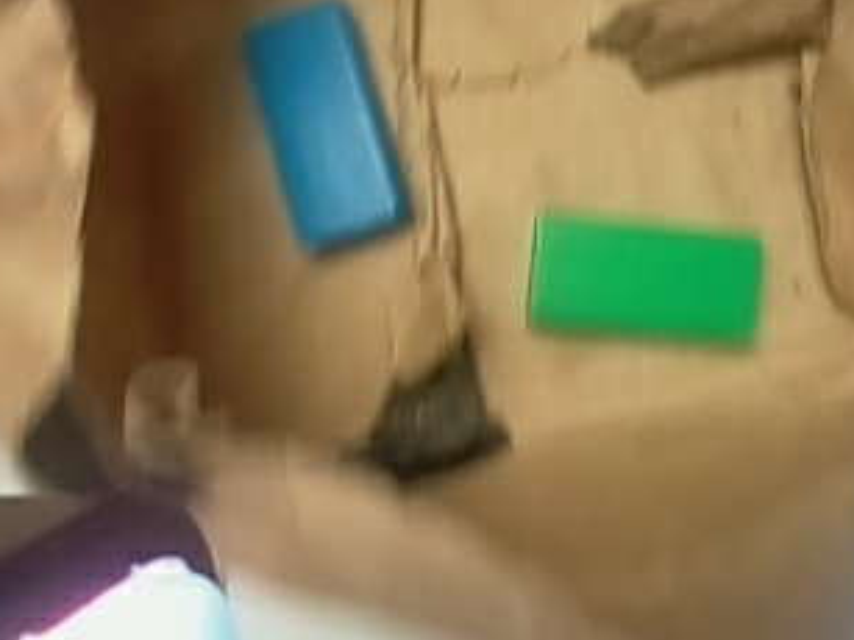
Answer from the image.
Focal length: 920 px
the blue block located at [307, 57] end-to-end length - 64 mm
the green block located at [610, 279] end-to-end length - 61 mm
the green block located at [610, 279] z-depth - 245 mm
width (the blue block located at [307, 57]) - 30 mm
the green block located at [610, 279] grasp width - 29 mm
